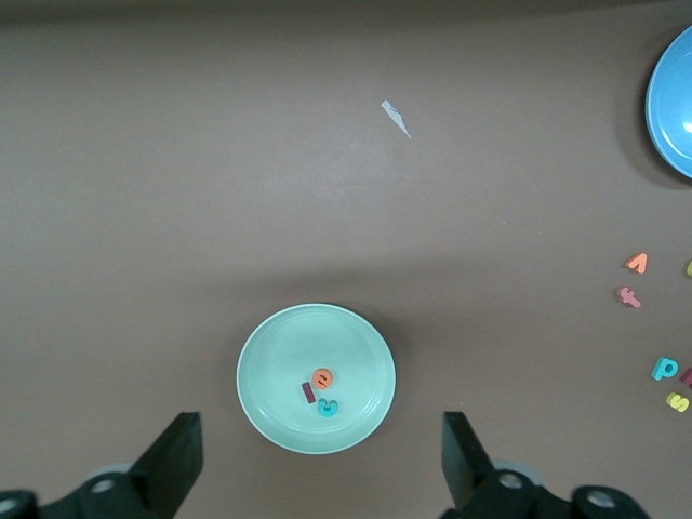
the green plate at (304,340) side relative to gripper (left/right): left
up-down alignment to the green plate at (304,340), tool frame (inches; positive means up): -3
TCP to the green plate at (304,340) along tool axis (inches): 14
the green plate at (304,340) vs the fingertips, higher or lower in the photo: higher
